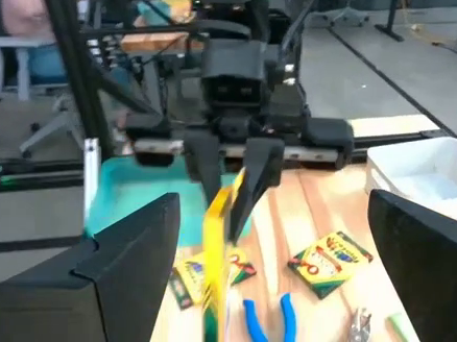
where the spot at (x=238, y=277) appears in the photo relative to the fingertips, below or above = below
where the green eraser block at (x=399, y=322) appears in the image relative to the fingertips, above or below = below
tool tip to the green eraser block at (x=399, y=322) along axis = 0.23 meters
